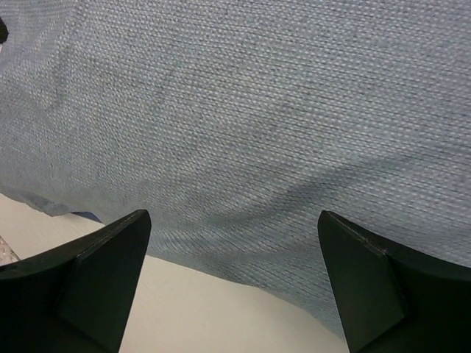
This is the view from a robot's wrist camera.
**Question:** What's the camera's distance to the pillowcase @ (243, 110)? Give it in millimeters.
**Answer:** 162 mm

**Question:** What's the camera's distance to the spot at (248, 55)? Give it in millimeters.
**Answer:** 162 mm

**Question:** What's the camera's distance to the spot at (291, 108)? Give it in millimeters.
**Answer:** 155 mm

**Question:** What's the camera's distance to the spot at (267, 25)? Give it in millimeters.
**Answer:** 159 mm

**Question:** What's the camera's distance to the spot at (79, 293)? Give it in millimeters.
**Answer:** 83 mm

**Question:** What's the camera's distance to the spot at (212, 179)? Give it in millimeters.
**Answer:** 178 mm

